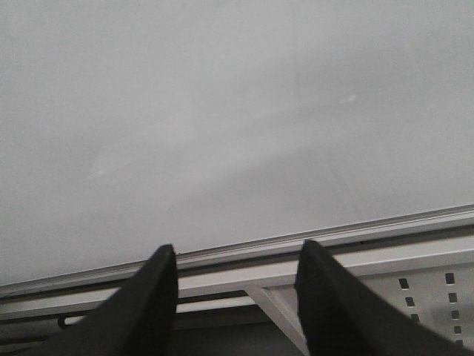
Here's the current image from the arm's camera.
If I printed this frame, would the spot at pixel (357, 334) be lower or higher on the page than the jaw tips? lower
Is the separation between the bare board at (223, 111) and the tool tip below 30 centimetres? yes
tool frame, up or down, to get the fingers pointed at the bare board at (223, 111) up
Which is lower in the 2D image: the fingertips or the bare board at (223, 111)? the fingertips
